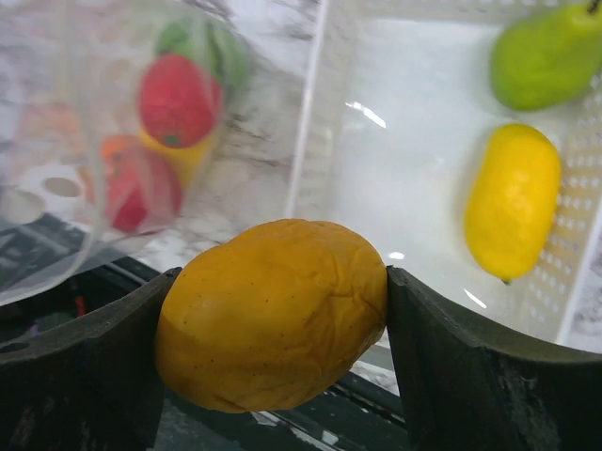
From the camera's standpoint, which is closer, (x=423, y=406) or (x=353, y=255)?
(x=423, y=406)

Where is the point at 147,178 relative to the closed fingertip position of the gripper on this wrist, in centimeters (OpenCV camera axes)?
(-12.2, -6.0, 15.0)

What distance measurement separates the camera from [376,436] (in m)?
0.39

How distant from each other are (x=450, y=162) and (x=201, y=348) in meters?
0.29

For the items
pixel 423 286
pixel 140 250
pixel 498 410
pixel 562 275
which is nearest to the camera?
pixel 498 410

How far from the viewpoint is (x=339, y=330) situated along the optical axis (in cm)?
11.0

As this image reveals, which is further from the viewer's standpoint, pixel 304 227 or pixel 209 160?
pixel 209 160

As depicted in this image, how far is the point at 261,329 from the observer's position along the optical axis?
9.9cm

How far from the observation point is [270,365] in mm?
100

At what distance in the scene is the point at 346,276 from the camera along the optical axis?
0.12m

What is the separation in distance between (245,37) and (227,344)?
35.6 centimetres

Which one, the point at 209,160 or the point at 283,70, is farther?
the point at 209,160

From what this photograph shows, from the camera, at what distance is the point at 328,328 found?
0.353 feet

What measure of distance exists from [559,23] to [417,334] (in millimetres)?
225

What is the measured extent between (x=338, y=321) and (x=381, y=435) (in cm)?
34.0

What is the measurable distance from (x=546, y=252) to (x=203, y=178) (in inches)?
13.06

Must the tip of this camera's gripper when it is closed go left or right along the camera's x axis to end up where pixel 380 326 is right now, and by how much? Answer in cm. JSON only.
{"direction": "right", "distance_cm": 3.2}

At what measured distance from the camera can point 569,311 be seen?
0.789 feet

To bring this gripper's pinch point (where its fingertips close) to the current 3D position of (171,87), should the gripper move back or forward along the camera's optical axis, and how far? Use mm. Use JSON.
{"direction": "forward", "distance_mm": 123}

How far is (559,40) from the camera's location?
0.22 metres

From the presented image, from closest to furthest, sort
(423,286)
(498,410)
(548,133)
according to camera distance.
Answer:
(498,410) < (423,286) < (548,133)

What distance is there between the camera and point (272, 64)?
36.6cm

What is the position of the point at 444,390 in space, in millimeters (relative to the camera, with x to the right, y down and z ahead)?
(32, 37, 83)

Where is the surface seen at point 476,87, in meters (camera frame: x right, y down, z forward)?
(0.148, -0.121, 0.313)

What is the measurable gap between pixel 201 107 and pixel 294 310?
0.23m

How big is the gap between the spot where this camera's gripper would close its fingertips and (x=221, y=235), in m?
0.27

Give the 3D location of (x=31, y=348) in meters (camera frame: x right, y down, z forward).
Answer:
(-0.054, 0.024, 0.073)
